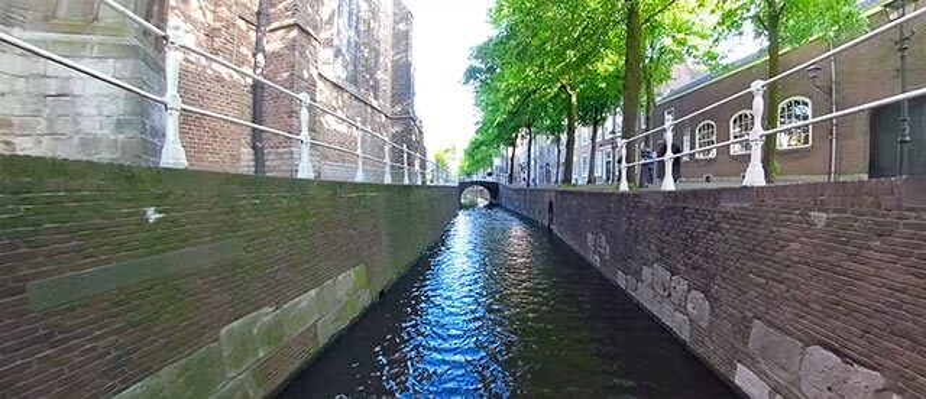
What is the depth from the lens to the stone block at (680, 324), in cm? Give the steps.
Edges: (680, 312), (682, 339)
Actual size parallel to the image plane ≈ 32.9 cm
Size in the image = √((682 − 680)² + (339 − 312)²) = 27 px
Focal length ≈ 490 px
Distance from the camera = focal length × actual size ÷ size in the image = 490 × 32.9 ÷ 27 = 597.1 cm
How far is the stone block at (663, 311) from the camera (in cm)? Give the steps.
Edges: (652, 300), (672, 319)
Actual size parallel to the image plane ≈ 38.2 cm
Size in the image = √((672 − 652)² + (319 − 300)²) = 28 px
Distance from the camera = focal length × actual size ÷ size in the image = 490 × 38.2 ÷ 28 = 668.5 cm
